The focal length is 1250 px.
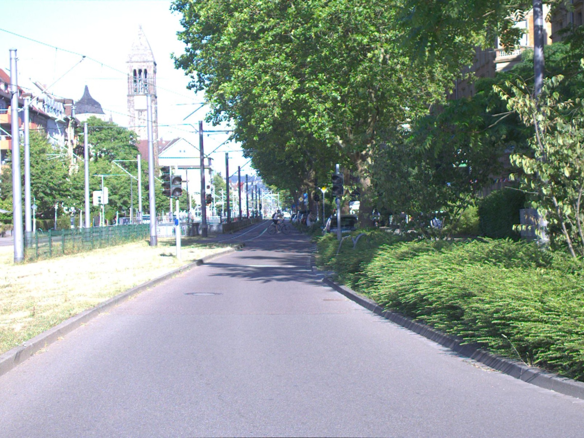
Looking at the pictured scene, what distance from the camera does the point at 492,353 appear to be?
13536 millimetres

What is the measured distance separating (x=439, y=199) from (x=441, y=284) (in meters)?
8.52

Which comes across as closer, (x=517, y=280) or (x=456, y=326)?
(x=517, y=280)

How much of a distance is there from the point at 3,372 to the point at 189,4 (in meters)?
38.5

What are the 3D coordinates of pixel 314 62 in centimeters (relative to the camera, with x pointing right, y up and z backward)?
(80, 557, -4496)

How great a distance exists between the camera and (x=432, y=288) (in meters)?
16.5

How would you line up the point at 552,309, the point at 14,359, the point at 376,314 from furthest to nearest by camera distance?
the point at 376,314 → the point at 14,359 → the point at 552,309

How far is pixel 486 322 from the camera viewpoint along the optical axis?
1293cm

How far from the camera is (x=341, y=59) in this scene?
1759 inches

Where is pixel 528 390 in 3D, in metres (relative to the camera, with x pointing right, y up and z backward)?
(2.12, -1.52, -11.24)

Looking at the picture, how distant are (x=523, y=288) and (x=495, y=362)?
825 millimetres

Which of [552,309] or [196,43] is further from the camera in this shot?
[196,43]

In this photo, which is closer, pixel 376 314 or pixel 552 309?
pixel 552 309

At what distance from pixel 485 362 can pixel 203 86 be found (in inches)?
1510

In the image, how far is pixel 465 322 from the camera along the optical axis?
1513cm

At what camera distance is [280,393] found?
1097cm

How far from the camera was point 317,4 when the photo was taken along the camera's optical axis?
154ft

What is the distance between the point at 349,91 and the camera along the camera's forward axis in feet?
144

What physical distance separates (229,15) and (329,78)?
467 centimetres

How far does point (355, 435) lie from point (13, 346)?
6.66 meters

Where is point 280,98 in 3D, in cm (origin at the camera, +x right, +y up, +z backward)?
(-42, 422, -4400)

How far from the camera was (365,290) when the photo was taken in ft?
83.7

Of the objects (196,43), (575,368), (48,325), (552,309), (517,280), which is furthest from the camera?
(196,43)
